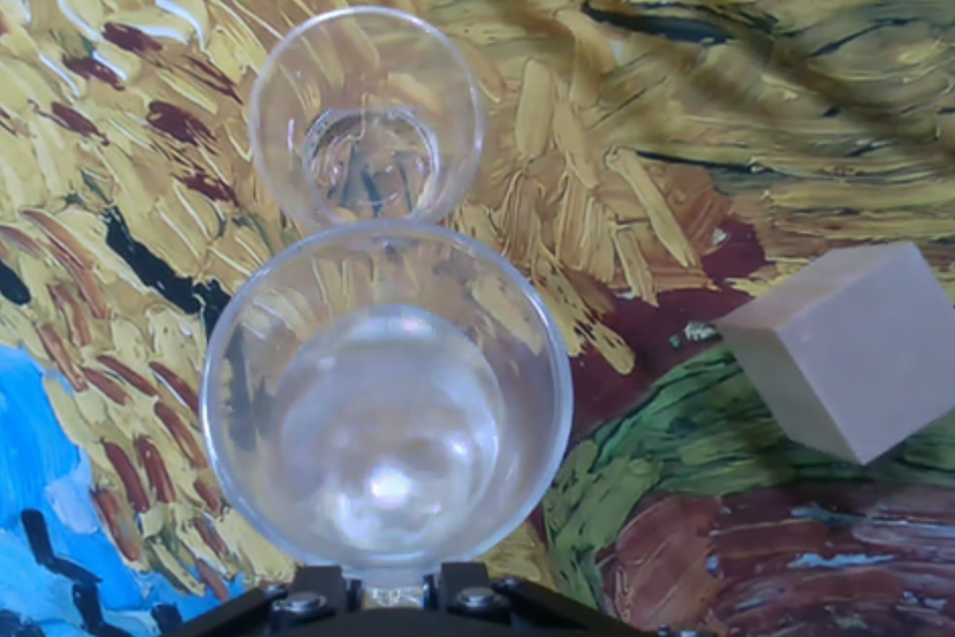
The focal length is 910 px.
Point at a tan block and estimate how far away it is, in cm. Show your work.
Location: (858, 351)
Endpoints: (767, 407), (946, 295)
Size in the image = √((946 − 767)² + (407 − 295)²) = 211 px
Actual size ≈ 7.9 cm
Depth = focal length × actual size ÷ size in the image = 910 × 7.9 ÷ 211 = 34.1 cm
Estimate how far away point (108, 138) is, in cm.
37.8
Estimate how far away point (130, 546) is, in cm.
37.9
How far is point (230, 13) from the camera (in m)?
0.38
